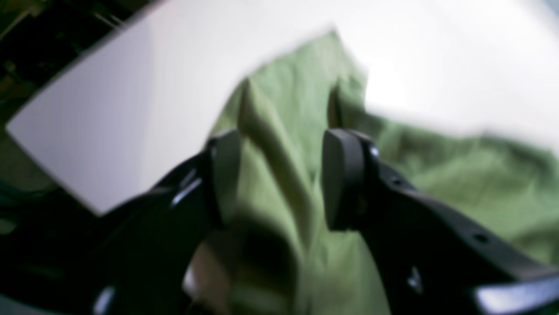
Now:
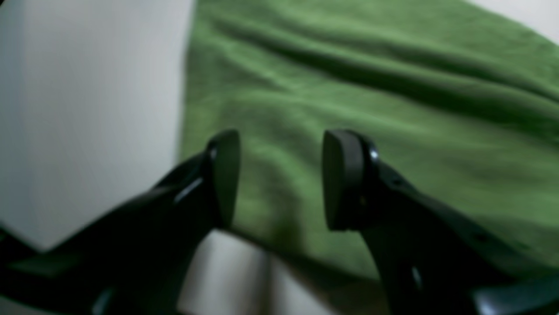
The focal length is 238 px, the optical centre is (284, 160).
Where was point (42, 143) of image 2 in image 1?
[150, 151]
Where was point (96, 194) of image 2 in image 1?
hidden
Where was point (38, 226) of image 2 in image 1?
hidden
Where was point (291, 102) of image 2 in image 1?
hidden
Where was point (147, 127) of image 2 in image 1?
hidden
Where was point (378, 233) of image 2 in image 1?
on the gripper
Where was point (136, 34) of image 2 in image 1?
[228, 88]
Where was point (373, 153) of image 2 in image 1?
on the gripper
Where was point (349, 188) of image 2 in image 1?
on the gripper
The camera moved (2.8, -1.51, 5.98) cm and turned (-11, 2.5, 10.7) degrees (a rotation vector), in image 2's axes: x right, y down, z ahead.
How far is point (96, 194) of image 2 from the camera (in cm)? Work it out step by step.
Match in image 1: hidden, so can't triangulate
Depth ≈ 16.7 cm
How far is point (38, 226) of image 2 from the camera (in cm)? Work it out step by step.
Match in image 1: hidden, so can't triangulate
Depth ≈ 15.9 cm
